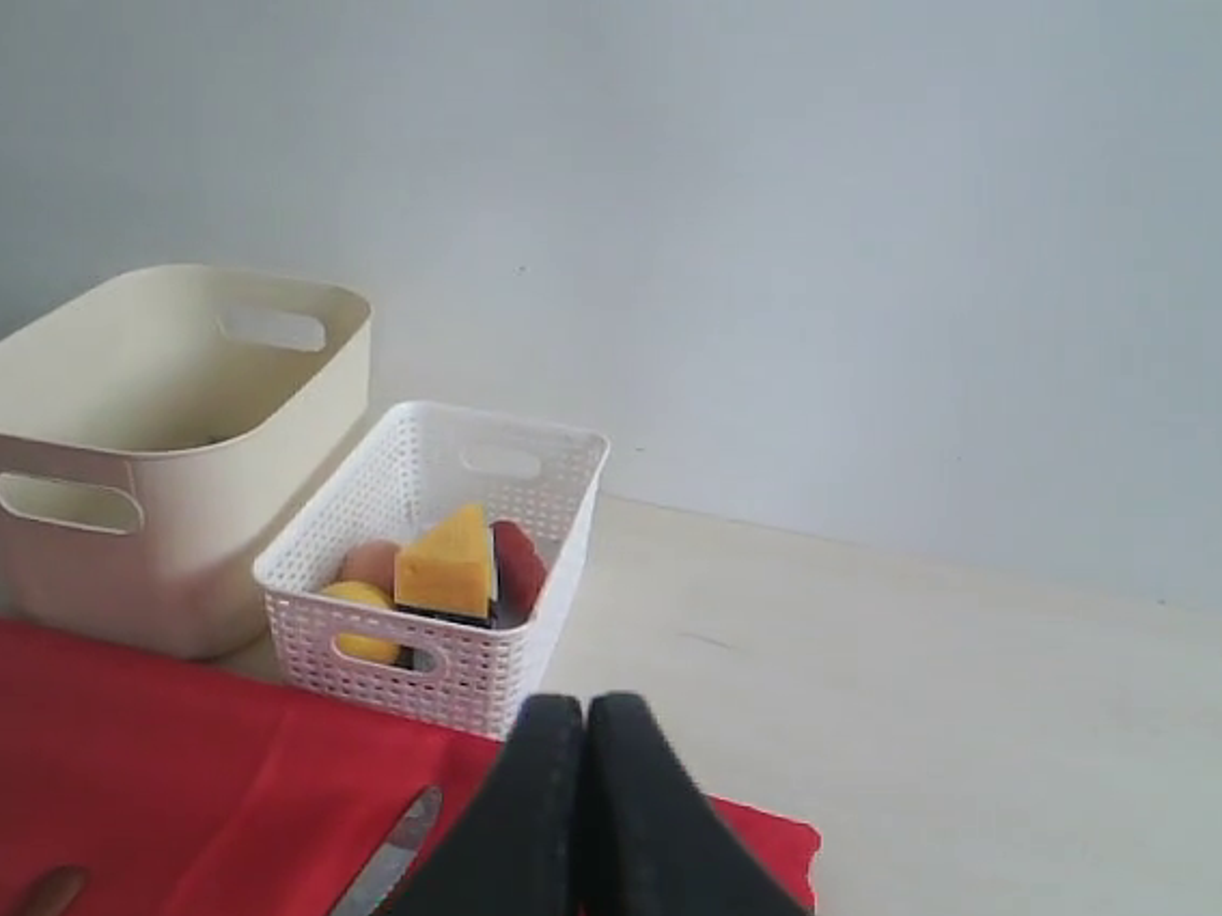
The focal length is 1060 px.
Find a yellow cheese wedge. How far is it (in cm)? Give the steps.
Location: (445, 572)
Edges: (395, 562), (492, 562)
Span in the image = 492 − 395 = 97 px
Actual span ≈ 5.1 cm
Distance = focal length × actual span / span in the image = 1060 × 5.1 / 97 = 55.7 cm
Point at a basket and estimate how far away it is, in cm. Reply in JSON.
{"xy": [436, 458], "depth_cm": 71.4}
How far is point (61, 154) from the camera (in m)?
0.758
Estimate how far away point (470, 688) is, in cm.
52.9
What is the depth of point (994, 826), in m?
0.543
